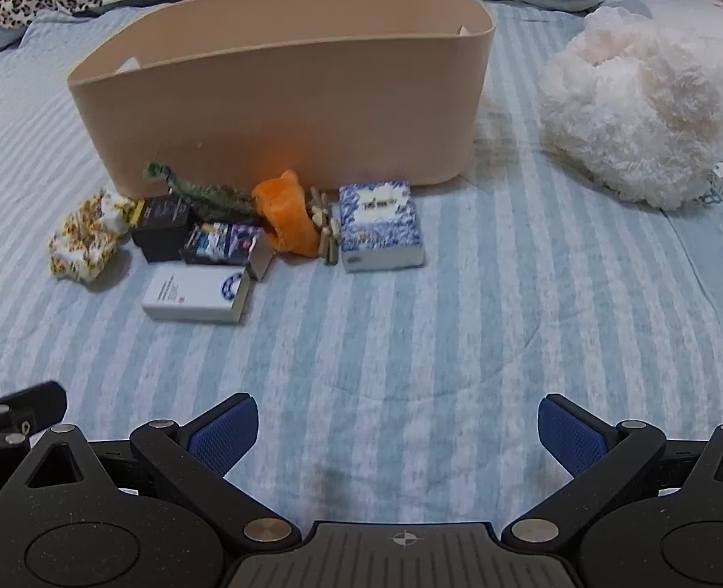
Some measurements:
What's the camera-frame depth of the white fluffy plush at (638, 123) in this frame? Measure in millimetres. 268 millimetres, roughly.
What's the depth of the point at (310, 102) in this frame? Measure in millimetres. 247 millimetres, roughly.
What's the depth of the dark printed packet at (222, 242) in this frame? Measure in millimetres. 254 millimetres, roughly.
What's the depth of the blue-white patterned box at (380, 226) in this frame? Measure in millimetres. 265 millimetres, roughly.
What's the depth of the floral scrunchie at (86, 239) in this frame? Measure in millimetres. 268 millimetres, roughly.
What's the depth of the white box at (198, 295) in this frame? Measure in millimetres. 240 millimetres, roughly.
